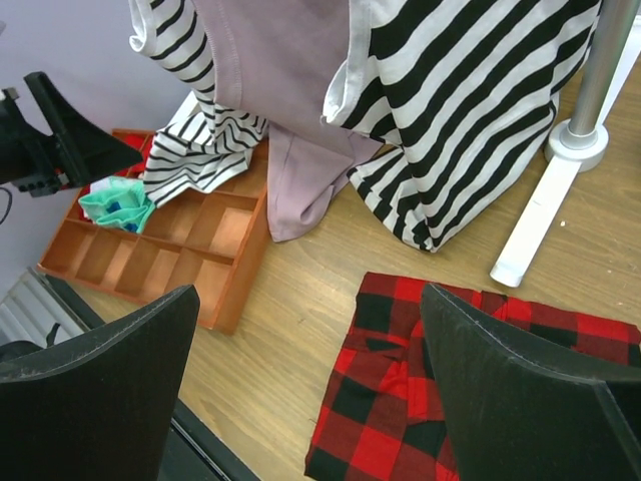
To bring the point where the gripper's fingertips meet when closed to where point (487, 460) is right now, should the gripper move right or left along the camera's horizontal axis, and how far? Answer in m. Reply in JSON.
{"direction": "right", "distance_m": 0.044}

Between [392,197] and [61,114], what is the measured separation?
350 millimetres

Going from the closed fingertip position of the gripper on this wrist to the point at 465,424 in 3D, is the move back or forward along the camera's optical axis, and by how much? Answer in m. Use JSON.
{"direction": "back", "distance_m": 0.046}

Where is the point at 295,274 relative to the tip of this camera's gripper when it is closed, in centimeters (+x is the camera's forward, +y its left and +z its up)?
(35.2, 2.9, -2.0)

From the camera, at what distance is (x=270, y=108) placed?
15.87 inches

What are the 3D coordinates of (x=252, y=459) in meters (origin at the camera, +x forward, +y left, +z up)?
(0.429, 0.077, -0.238)

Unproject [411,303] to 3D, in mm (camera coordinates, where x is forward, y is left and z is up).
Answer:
(421, -94, -65)

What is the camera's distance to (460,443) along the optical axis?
10.7 centimetres

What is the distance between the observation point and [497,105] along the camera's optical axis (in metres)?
0.35

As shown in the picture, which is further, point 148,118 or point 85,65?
point 148,118

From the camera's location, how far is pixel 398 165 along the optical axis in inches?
19.28

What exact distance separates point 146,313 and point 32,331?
0.65 meters

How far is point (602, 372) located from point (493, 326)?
0.114 feet

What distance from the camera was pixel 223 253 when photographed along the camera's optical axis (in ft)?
1.78

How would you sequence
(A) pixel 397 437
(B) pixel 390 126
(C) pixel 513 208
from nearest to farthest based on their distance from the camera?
(B) pixel 390 126 → (A) pixel 397 437 → (C) pixel 513 208

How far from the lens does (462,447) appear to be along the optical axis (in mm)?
106

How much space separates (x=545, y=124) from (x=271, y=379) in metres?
0.41

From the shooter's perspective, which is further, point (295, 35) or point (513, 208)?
point (513, 208)

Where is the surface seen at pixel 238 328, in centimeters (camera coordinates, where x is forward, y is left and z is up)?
(49.7, 10.7, -10.8)

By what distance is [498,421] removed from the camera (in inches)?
3.28

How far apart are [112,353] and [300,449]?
0.38m

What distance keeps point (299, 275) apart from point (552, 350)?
423 millimetres

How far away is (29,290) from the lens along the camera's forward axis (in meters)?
0.64

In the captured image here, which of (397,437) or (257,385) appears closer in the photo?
(397,437)

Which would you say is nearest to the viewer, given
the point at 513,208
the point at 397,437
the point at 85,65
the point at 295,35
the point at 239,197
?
the point at 397,437

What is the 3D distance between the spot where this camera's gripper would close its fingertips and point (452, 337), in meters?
0.06

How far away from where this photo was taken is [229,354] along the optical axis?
0.49m
